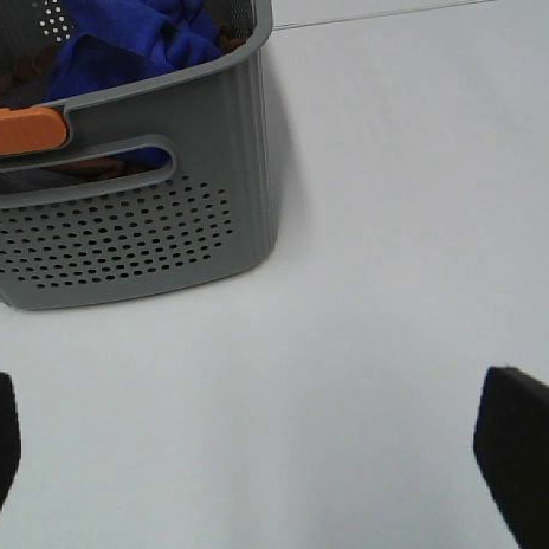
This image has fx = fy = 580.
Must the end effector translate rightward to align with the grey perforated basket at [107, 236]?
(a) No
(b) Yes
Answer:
a
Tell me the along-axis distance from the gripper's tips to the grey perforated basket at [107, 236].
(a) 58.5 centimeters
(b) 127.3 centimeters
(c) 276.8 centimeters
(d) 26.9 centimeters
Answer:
d
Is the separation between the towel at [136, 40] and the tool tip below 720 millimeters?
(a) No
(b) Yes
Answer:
b
